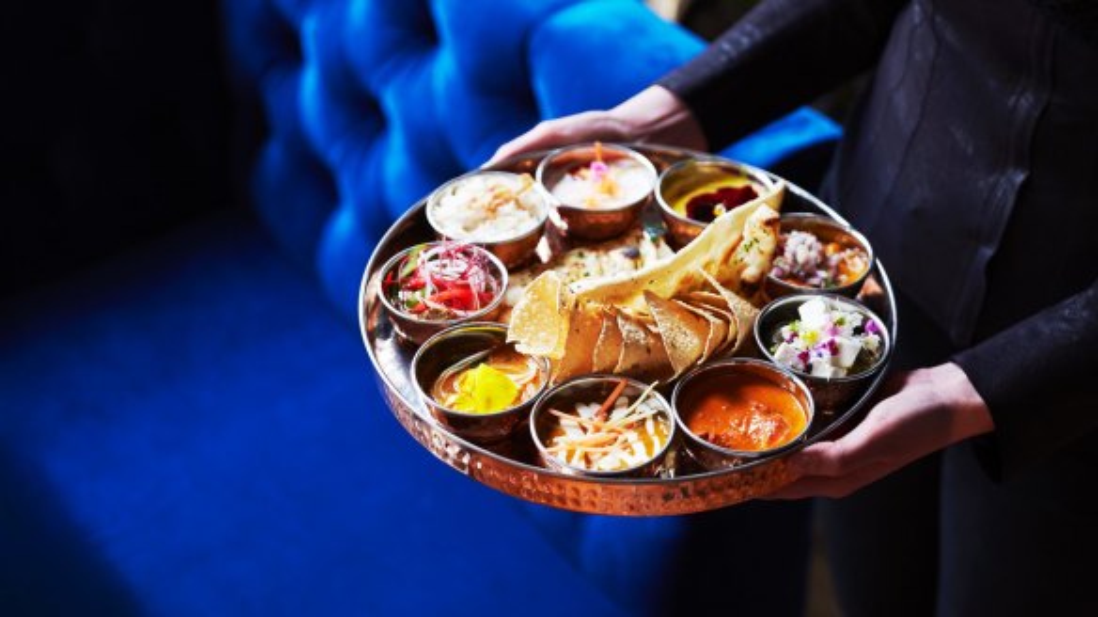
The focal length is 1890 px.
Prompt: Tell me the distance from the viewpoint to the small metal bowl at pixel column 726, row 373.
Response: About 120.9 cm from the camera.

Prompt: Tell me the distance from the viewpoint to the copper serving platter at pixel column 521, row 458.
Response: About 118.3 cm from the camera.

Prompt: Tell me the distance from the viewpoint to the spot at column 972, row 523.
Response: About 140.3 cm from the camera.

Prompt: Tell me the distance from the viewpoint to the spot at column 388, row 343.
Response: About 126.3 cm from the camera.

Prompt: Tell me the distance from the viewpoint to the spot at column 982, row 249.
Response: About 130.3 cm from the camera.

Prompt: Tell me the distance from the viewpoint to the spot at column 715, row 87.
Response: About 141.1 cm from the camera.

